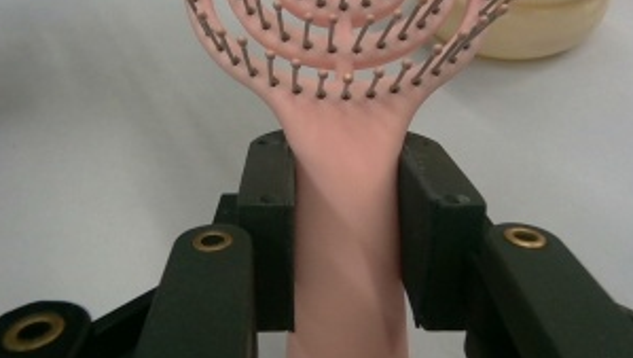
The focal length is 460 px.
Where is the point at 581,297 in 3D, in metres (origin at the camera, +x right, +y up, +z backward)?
(0.036, -0.016, -0.062)

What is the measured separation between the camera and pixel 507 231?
0.078 metres

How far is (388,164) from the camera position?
0.098m

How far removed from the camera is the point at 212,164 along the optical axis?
0.210 m

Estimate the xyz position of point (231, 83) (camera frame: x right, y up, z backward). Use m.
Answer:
(-0.045, 0.051, -0.245)

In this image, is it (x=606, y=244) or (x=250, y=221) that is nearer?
(x=250, y=221)

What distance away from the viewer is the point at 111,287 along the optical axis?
0.570ft

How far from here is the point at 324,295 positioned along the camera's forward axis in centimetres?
9.4

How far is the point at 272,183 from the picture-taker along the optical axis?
0.279 ft

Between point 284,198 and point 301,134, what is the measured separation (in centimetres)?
2.3

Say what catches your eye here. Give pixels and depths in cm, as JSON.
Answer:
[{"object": "pink brush", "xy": [348, 189], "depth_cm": 9.5}, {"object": "pink hairbrush", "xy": [348, 85], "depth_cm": 9.8}]

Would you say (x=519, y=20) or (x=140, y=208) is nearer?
(x=140, y=208)

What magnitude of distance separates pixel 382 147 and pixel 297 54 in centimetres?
2.7

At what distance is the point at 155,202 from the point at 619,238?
0.619 feet

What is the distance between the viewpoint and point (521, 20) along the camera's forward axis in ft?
0.738

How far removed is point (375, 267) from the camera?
9.4 centimetres

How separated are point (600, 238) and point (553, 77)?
3.83 inches

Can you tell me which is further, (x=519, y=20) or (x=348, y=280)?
(x=519, y=20)
